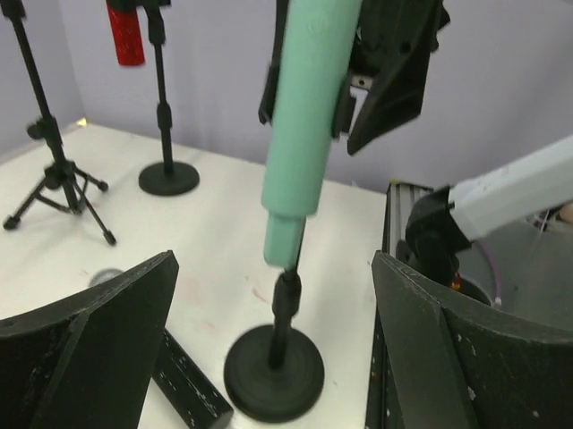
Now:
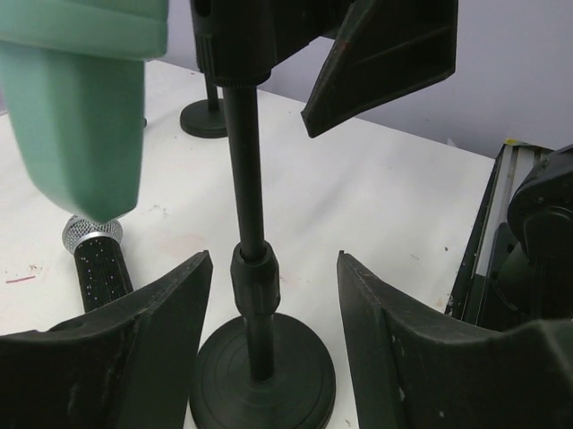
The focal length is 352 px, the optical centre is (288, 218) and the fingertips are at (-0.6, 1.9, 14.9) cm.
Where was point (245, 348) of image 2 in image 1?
[264, 346]
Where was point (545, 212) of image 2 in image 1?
[424, 236]
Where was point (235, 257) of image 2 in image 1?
[279, 281]
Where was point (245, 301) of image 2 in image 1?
[282, 310]
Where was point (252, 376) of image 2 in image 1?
[270, 366]
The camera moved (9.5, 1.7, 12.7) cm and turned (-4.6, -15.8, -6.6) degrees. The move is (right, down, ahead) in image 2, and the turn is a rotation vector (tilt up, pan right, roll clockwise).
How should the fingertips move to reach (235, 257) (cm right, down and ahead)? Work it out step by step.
Match in image 1: (279, 281)
Lens distortion: small
With the camera's turn undone = (279, 281) rotated by (4.6, 15.8, 6.6) degrees = (372, 258)
Disparity in x = 372 − 235 = 137 px
Pixels from centre = 372 − 288 = 84 px
Depth = (focal length × move right − pixels from centre × move ahead) ÷ disparity = (352 × 9.5 − 84 × 12.7) ÷ 137 = (3344 − 1066.8) ÷ 137 = 2277.2 ÷ 137 = 16.6 cm
Right of the camera = (x − centre x) × depth ÷ focal length = (235 − 288) × 16.6 ÷ 352 = -2.5 cm
Down from the camera = (y − centre y) × depth ÷ focal length = (257 − 218) × 16.6 ÷ 352 = 1.8 cm
From the fingertips = (right, down, depth) − fingertips = (-2.5, 1.8, 16.6) − (-0.6, 1.9, 14.9) = (-1.9, -0.1, 1.7) cm
Would the fingertips close on that exact spot? maybe
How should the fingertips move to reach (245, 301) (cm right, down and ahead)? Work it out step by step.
Match in image 1: (282, 310)
Lens distortion: small
With the camera's turn undone = (282, 310) rotated by (4.6, 15.8, 6.6) degrees = (371, 287)
Disparity in x = 371 − 245 = 126 px
Pixels from centre = 371 − 288 = 83 px
Depth = (focal length × move right − pixels from centre × move ahead) ÷ disparity = (352 × 9.5 − 83 × 12.7) ÷ 126 = (3344 − 1054.1) ÷ 126 = 2289.9 ÷ 126 = 18.2 cm
Right of the camera = (x − centre x) × depth ÷ focal length = (245 − 288) × 18.2 ÷ 352 = -2.2 cm
Down from the camera = (y − centre y) × depth ÷ focal length = (301 − 218) × 18.2 ÷ 352 = 4.3 cm
From the fingertips = (right, down, depth) − fingertips = (-2.2, 4.3, 18.2) − (-0.6, 1.9, 14.9) = (-1.6, 2.4, 3.3) cm
Would the fingertips close on that exact spot? no
